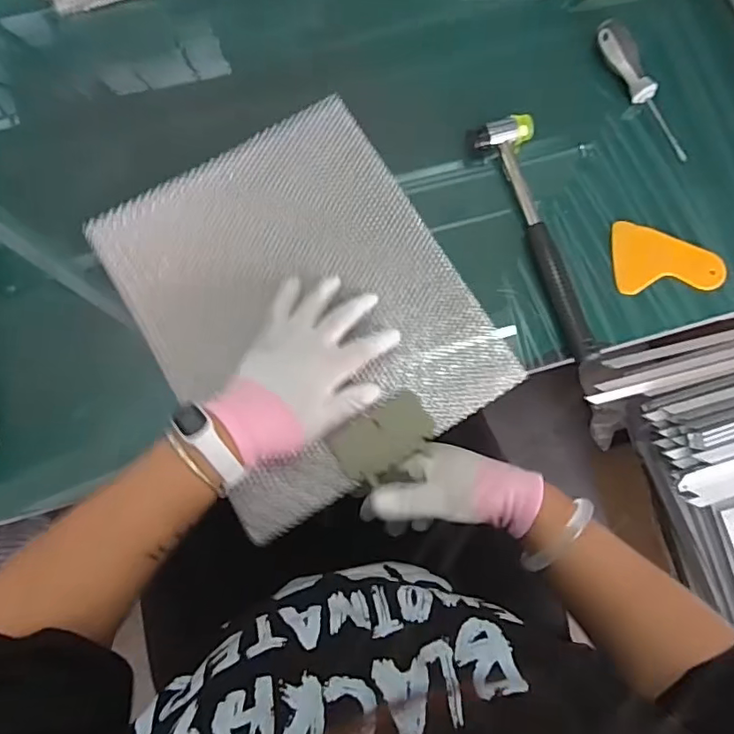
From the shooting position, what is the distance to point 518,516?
16.82 inches

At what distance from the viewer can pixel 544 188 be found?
964 mm

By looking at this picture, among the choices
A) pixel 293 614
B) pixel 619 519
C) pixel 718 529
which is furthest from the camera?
pixel 619 519

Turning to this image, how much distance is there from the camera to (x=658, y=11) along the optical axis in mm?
650

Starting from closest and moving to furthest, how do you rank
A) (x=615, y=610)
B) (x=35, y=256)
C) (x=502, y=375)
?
(x=615, y=610) → (x=502, y=375) → (x=35, y=256)

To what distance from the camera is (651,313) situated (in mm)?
837

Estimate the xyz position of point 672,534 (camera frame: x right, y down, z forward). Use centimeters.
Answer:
(40.9, 22.4, 71.7)

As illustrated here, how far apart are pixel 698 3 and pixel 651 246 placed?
0.340 meters

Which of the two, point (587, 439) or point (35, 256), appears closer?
point (35, 256)

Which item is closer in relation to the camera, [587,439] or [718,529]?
[718,529]

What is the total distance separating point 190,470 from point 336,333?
0.528ft

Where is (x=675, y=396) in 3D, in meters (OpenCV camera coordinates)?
(0.381, 0.037, 0.662)

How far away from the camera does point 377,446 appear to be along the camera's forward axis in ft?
1.512

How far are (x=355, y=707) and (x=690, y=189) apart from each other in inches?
28.06

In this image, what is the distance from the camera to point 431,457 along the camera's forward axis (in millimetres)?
461

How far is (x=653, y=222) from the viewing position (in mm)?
759

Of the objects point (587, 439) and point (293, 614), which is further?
point (587, 439)

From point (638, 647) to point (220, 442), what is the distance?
33.3 centimetres

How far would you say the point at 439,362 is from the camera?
48.3 cm

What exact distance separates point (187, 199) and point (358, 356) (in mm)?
227

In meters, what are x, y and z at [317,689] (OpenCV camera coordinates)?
(-0.027, 0.173, 0.288)

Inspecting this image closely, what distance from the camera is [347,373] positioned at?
1.470 ft
